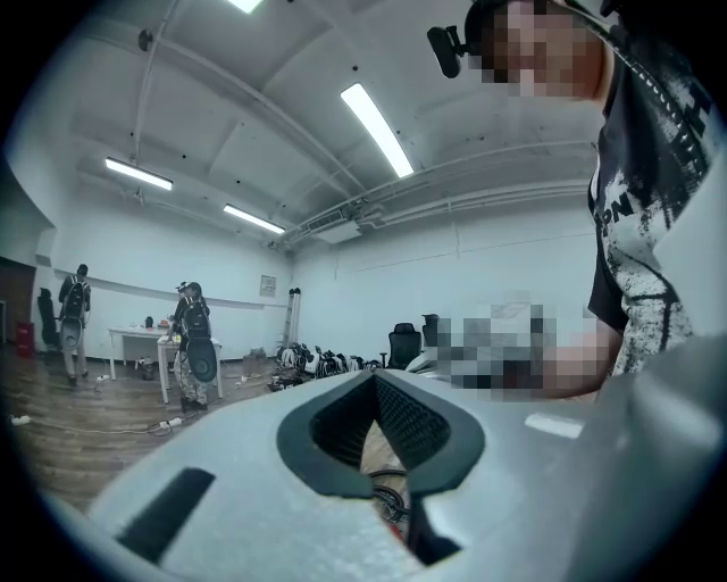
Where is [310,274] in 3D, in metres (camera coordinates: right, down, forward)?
(-1.585, -0.397, 4.459)

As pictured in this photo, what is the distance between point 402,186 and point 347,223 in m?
1.195

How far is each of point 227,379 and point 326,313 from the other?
7.944 ft

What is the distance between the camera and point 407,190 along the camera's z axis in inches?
104.00

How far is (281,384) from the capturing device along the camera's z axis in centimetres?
216.5

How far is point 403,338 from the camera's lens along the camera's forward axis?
108.23 inches

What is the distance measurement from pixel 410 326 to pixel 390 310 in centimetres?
49.9

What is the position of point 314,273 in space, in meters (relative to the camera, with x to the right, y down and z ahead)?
(-1.467, -0.420, 4.395)

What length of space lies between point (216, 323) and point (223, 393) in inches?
81.18

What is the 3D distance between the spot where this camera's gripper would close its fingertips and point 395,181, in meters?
2.559

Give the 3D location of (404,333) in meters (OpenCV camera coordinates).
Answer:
(0.591, 0.746, 2.800)

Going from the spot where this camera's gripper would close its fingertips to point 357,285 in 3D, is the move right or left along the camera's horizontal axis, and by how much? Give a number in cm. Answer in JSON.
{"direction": "left", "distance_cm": 27.0}

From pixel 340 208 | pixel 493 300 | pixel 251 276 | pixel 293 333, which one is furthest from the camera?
pixel 293 333

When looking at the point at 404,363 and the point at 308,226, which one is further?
the point at 308,226

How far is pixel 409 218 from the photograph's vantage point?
275.3 cm

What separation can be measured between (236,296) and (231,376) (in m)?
1.938

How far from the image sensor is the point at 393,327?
3.022 m

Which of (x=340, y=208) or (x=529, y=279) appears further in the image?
(x=340, y=208)

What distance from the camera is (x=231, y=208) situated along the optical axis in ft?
7.342

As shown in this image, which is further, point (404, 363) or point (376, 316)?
point (376, 316)

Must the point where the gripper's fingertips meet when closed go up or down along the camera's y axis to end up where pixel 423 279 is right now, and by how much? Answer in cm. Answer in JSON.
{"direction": "up", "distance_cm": 23.1}

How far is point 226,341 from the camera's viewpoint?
326.4 cm

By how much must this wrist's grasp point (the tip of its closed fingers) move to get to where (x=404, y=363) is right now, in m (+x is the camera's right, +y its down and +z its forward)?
(0.532, 1.082, 2.375)

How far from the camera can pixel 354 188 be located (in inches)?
114.70

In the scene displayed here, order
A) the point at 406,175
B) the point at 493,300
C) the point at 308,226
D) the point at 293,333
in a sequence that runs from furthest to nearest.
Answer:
the point at 293,333
the point at 308,226
the point at 493,300
the point at 406,175

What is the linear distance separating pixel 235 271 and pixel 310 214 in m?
2.289

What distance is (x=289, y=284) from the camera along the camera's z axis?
4.814m
